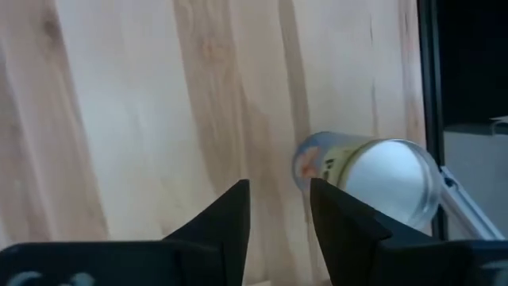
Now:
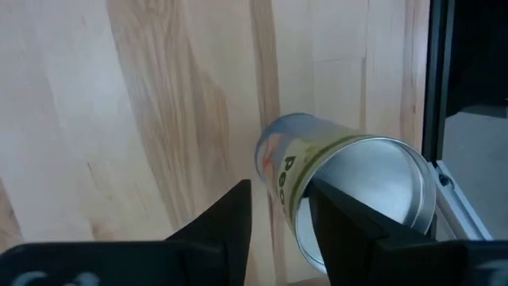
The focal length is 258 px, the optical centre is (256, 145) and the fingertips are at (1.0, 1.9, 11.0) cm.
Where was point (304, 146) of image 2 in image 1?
[340, 150]
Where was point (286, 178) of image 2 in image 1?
[330, 175]
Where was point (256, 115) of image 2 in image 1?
[292, 135]
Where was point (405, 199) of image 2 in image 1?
[417, 194]
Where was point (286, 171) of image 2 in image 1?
[329, 169]
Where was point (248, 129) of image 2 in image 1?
[285, 146]
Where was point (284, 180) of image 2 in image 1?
[328, 178]
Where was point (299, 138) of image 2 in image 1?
[335, 146]
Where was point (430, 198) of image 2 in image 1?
[436, 192]
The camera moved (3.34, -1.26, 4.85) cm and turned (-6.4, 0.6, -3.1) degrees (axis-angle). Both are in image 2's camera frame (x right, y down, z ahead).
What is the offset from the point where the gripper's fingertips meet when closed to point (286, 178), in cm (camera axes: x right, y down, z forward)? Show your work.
Match in image 1: (330, 175)
Lens distortion: small
With the camera's turn undone = (330, 175) rotated by (6.4, -0.6, 3.1) degrees = (326, 150)
Parallax in x = 326 - 286 = 40 px
Pixels from centre = 326 - 256 = 70 px
Depth = (focal length * move right - pixels from centre * move ahead) / parallax = (258 * 3.34 - 70 * 4.85) / 40 = (861.72 - 339.5) / 40 = 522.22 / 40 = 13.1 cm
Right of the camera = (x - centre x) * depth / focal length = (286 - 256) * 13.1 / 258 = 1.5 cm
Down from the camera = (y - centre y) * depth / focal length = (178 - 145) * 13.1 / 258 = 1.7 cm
Offset = (right, down, depth) - fingertips = (1.5, 1.7, 13.1) - (1.0, 1.9, 11.0) = (0.5, -0.2, 2.1) cm
Would closing now pinch that exact spot? no
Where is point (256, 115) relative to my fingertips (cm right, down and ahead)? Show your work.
Match in image 1: (292, 135)
Lens distortion: small
With the camera's turn undone = (292, 135) rotated by (6.4, -0.6, 3.1) degrees = (291, 108)
Parallax in x = 291 - 256 = 35 px
Pixels from centre = 291 - 256 = 35 px
Depth = (focal length * move right - pixels from centre * move ahead) / parallax = (258 * 3.34 - 35 * 4.85) / 35 = (861.72 - 169.75) / 35 = 691.97 / 35 = 19.8 cm
Right of the camera = (x - centre x) * depth / focal length = (256 - 256) * 19.8 / 258 = 0.0 cm
Down from the camera = (y - centre y) * depth / focal length = (115 - 145) * 19.8 / 258 = -2.3 cm
Offset = (right, down, depth) - fingertips = (0.0, -2.3, 19.8) - (1.0, 1.9, 11.0) = (-1.0, -4.2, 8.8) cm
Would closing now pinch that exact spot? no
